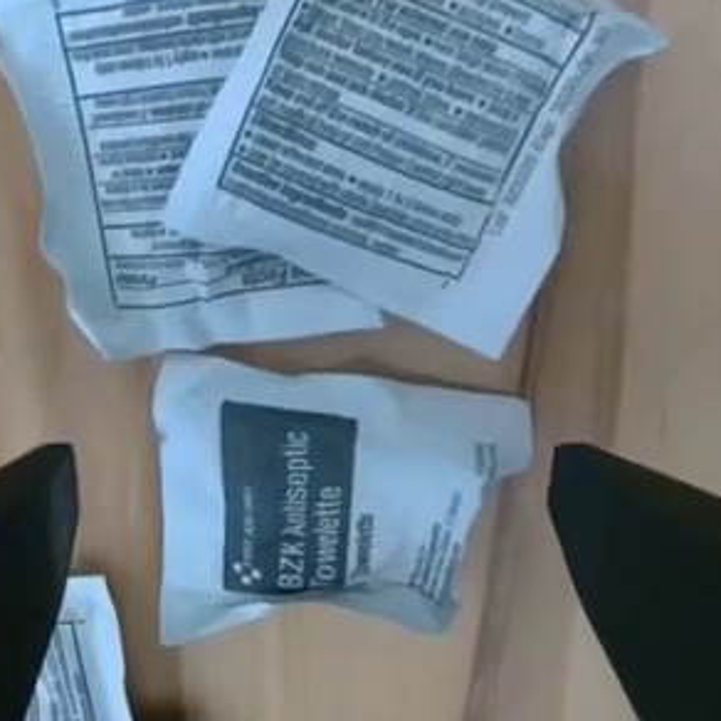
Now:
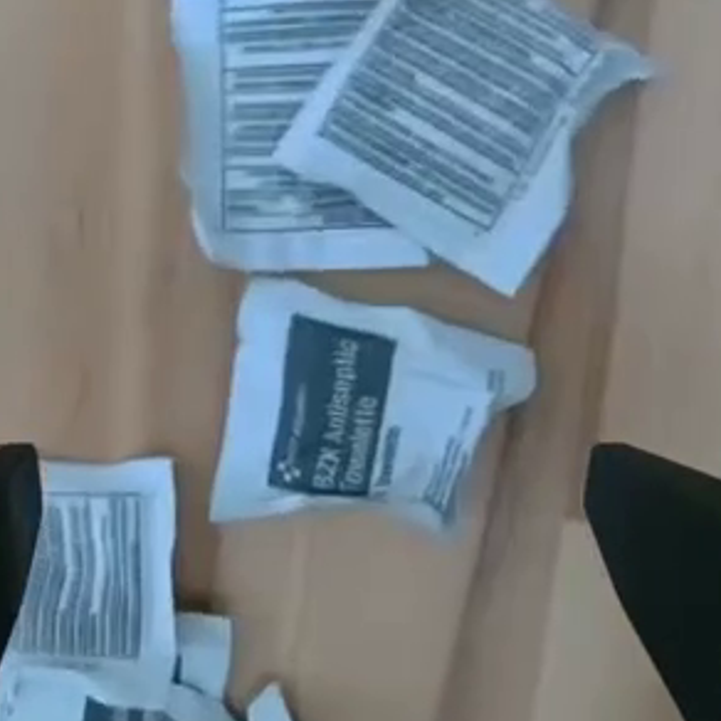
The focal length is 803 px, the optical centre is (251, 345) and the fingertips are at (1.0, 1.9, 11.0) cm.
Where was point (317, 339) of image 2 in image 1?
[257, 430]
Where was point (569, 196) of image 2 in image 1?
[561, 225]
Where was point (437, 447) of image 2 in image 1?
[421, 533]
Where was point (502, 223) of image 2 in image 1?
[475, 265]
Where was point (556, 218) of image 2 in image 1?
[547, 260]
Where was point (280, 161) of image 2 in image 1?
[174, 225]
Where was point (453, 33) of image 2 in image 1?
[384, 27]
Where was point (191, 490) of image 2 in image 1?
[134, 605]
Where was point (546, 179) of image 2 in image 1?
[531, 207]
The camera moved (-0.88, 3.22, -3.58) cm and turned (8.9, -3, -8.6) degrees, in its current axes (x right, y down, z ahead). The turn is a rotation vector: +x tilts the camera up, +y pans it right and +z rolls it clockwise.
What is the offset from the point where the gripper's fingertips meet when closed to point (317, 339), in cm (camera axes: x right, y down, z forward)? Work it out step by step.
Same point in image 1: (257, 430)
Lens distortion: small
Without the rotation = (257, 430) rotated by (-8.9, 3, 8.6) degrees = (277, 562)
Parallax in y = 562 - 339 = 223 px
Pixels from centre = 562 - 345 = 217 px
Depth = (focal length * move down - pixels from centre * move ahead) / parallax = (803 * 3.22 - 217 * (-3.58)) / 223 = (2585.66 - (-776.86)) / 223 = 3362.52 / 223 = 15.1 cm
Right of the camera = (x - centre x) * depth / focal length = (317 - 251) * 15.1 / 803 = 1.2 cm
Down from the camera = (y - centre y) * depth / focal length = (339 - 345) * 15.1 / 803 = -0.1 cm
From the fingertips = (right, down, depth) - fingertips = (1.2, -0.1, 15.1) - (1.0, 1.9, 11.0) = (0.2, -2.0, 4.1) cm
Between the fingers? no
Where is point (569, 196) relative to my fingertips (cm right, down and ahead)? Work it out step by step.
Same point in image 1: (561, 225)
Lens distortion: small
Without the rotation = (561, 225) rotated by (-8.9, 3, 8.6) degrees = (613, 400)
Parallax in y = 400 - 196 = 204 px
Pixels from centre = 400 - 345 = 55 px
Depth = (focal length * move down - pixels from centre * move ahead) / parallax = (803 * 3.22 - 55 * (-3.58)) / 204 = (2585.66 - (-196.9)) / 204 = 2782.56 / 204 = 13.6 cm
Right of the camera = (x - centre x) * depth / focal length = (569 - 251) * 13.6 / 803 = 5.4 cm
Down from the camera = (y - centre y) * depth / focal length = (196 - 345) * 13.6 / 803 = -2.5 cm
From the fingertips = (right, down, depth) - fingertips = (5.4, -2.5, 13.6) - (1.0, 1.9, 11.0) = (4.4, -4.4, 2.6) cm
Between the fingers? no
